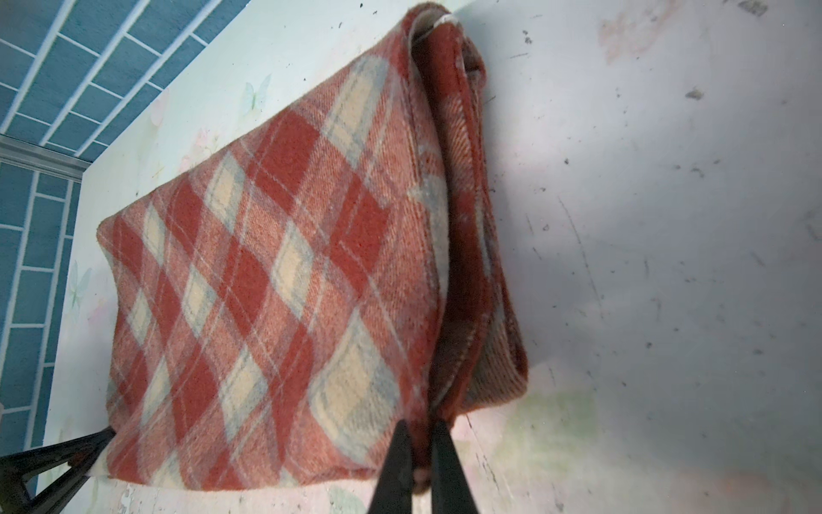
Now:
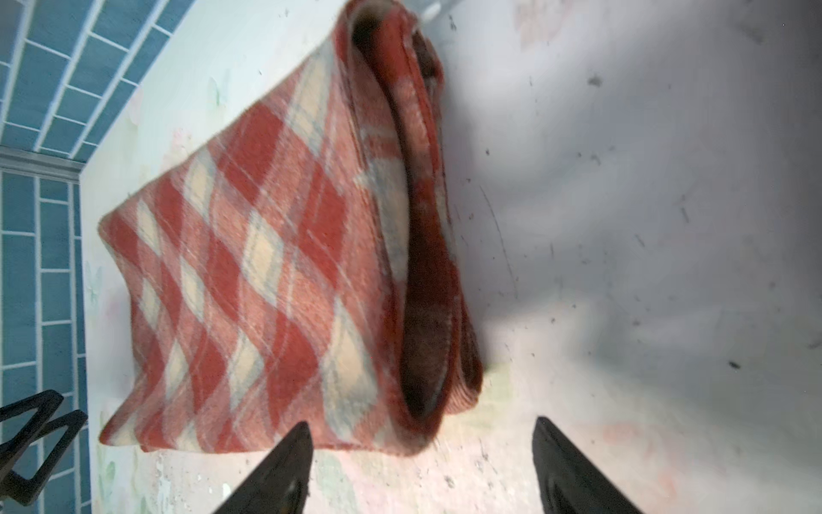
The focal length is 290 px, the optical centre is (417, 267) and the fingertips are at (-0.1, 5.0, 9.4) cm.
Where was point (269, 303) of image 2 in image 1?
[294, 315]
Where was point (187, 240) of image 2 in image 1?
[201, 248]
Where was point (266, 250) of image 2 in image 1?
[292, 260]
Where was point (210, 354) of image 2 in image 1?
[199, 374]
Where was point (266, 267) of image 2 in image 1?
[292, 277]
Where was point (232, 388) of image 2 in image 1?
[226, 414]
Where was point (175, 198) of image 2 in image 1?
[194, 204]
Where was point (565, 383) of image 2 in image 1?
[667, 419]
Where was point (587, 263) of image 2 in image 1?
[691, 281]
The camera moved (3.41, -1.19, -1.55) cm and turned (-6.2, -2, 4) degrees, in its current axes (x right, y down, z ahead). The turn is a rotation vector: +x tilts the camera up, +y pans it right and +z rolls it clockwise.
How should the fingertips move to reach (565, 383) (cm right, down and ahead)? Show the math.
Same point in image 1: (667, 419)
Lens distortion: small
With the camera's turn undone = (667, 419) rotated by (6.2, 2, -4) degrees = (682, 368)
Parallax in x = 682 - 565 = 117 px
Pixels from centre = 682 - 417 = 265 px
Depth = (focal length × move right - pixels from centre × move ahead) / parallax = (290 × 3.41 - 265 × (-1.55)) / 117 = (988.9 - (-410.75)) / 117 = 1399.65 / 117 = 12.0 cm
Right of the camera ≈ 6.1 cm
Down from the camera ≈ 4.5 cm
From the fingertips = (right, down, depth) - fingertips = (6.1, 4.5, 12.0) - (-0.1, 5.0, 9.4) = (6.2, -0.5, 2.6) cm
Between the fingers? no
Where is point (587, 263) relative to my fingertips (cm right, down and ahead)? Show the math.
Same point in image 1: (691, 281)
Lens distortion: small
With the camera's turn undone = (691, 281) rotated by (6.2, 2, -4) degrees = (711, 229)
Parallax in x = 711 - 587 = 124 px
Pixels from centre = 711 - 417 = 294 px
Depth = (focal length × move right - pixels from centre × move ahead) / parallax = (290 × 3.41 - 294 × (-1.55)) / 124 = (988.9 - (-455.7)) / 124 = 1444.6 / 124 = 11.6 cm
Right of the camera = (x - centre x) × depth / focal length = (587 - 417) × 11.6 / 290 = 6.8 cm
Down from the camera = (y - centre y) × depth / focal length = (263 - 267) × 11.6 / 290 = -0.2 cm
From the fingertips = (right, down, depth) - fingertips = (6.8, -0.2, 11.6) - (-0.1, 5.0, 9.4) = (6.9, -5.2, 2.2) cm
Between the fingers? no
